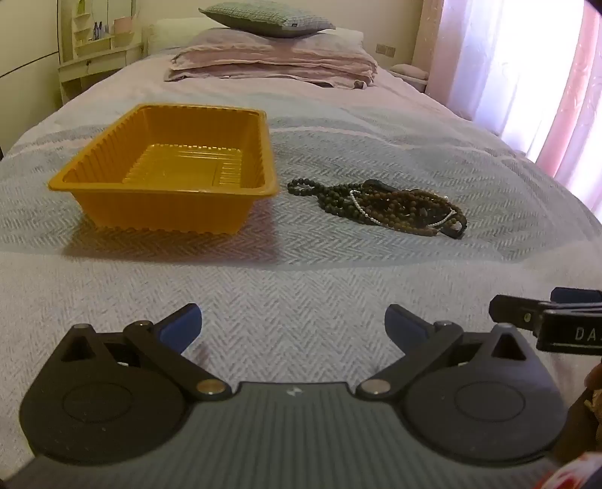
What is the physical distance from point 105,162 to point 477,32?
79.69 inches

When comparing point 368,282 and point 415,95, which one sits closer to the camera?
point 368,282

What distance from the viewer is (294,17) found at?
743 mm

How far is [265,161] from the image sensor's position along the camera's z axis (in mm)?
262

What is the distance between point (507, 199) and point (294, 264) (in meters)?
0.403

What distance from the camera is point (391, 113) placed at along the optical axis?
2.198 feet

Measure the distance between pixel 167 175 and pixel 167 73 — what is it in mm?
696

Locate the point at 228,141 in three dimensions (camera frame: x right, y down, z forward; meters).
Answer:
(-0.102, -0.151, 0.404)

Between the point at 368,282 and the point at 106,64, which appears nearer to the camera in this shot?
the point at 368,282

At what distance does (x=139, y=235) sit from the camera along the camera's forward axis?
0.781 ft

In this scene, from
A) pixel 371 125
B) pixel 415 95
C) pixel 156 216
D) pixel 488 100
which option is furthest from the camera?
pixel 488 100

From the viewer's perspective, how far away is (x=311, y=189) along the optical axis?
35.2cm

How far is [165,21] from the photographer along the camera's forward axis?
1.299m

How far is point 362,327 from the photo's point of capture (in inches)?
7.59

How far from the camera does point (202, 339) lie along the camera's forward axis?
0.166 metres

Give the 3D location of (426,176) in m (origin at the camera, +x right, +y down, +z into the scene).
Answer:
(0.223, -0.108, 0.432)

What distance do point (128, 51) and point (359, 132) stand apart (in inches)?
68.01

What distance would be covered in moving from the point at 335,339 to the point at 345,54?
39.35 inches

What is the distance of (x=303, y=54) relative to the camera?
822 millimetres

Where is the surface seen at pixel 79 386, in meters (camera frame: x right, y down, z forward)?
(-0.052, 0.035, 0.045)

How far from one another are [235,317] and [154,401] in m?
0.140

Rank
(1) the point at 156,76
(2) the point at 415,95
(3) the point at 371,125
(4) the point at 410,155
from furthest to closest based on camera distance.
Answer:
(2) the point at 415,95
(1) the point at 156,76
(3) the point at 371,125
(4) the point at 410,155

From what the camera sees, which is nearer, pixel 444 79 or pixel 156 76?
pixel 156 76
